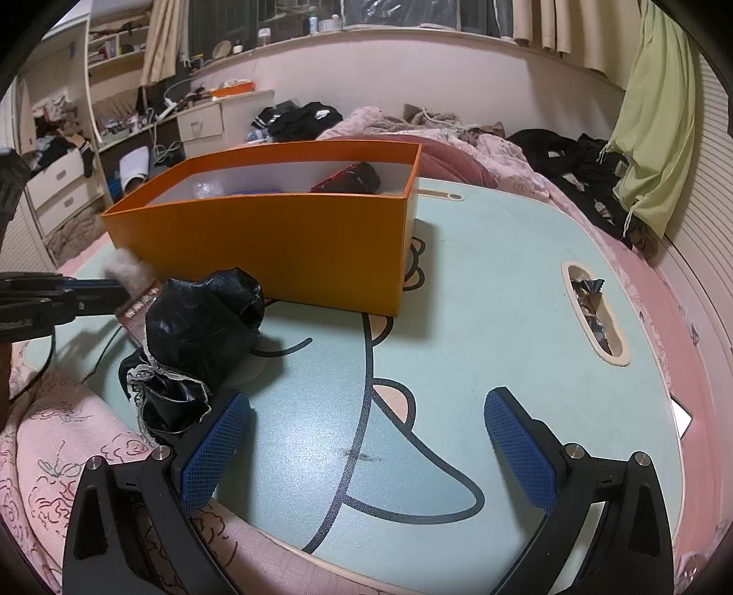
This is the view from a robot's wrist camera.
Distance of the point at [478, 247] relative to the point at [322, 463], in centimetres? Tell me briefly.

The distance separating the point at [322, 463] and the point at [478, 247] is roughly 18.4 cm.

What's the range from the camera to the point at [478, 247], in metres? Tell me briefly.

The camera sees the point at [478, 247] at a depth of 0.203 m.

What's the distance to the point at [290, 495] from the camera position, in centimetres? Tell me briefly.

From where the picture was taken, the point at [290, 495] is about 8.6 cm away.

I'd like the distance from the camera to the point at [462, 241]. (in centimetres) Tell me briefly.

The range from the camera to the point at [462, 241] is 20.9 cm.

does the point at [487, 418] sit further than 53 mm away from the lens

Yes

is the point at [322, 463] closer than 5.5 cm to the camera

No

